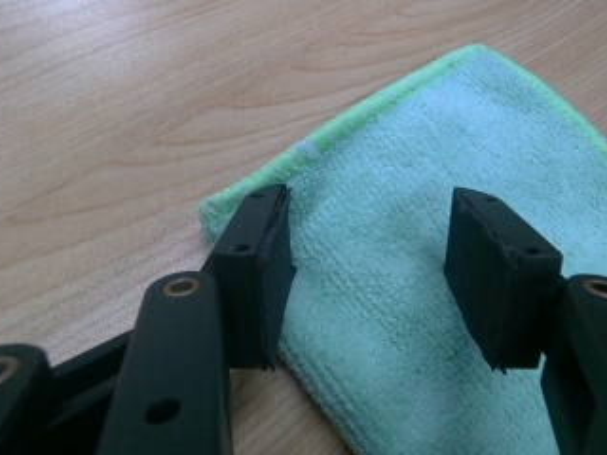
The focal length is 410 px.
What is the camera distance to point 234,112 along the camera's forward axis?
5.13 inches

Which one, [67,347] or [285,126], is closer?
[67,347]

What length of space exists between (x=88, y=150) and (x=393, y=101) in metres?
0.089

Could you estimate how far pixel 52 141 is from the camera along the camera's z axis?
11.9cm

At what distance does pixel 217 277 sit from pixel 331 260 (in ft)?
0.111

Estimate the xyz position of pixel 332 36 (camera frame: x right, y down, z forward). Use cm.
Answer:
(1.1, -7.0, 14.9)

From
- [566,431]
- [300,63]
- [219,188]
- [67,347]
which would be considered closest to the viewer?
[566,431]

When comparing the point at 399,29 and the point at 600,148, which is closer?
the point at 600,148

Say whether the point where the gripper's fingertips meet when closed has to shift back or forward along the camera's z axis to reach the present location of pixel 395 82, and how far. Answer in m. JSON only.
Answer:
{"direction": "forward", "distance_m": 0.023}

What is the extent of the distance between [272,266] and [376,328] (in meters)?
0.031

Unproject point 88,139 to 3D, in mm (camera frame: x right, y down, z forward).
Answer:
(-60, -25, 121)

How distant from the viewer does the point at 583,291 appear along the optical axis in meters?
0.064

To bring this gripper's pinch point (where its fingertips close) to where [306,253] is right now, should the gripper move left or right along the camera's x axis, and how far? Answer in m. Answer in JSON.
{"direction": "left", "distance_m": 0.020}

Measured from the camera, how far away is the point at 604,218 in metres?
0.117

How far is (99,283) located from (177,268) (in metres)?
0.018

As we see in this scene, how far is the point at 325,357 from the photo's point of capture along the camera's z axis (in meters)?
0.090

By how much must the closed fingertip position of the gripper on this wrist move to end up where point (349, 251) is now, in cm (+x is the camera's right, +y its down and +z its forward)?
(-0.9, 0.4, -0.9)

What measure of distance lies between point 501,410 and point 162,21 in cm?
15.3

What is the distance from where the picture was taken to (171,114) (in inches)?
5.02

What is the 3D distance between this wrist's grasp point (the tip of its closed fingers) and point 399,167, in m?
0.020

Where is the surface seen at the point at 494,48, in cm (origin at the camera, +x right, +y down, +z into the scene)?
(7.7, -7.2, 15.9)

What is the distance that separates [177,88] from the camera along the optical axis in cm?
13.2

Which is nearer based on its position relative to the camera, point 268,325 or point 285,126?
point 268,325

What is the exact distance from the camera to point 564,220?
0.115m

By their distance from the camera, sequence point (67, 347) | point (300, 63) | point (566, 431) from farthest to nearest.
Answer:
point (300, 63) → point (67, 347) → point (566, 431)

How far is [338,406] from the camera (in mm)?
86

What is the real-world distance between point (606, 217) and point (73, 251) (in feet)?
0.493
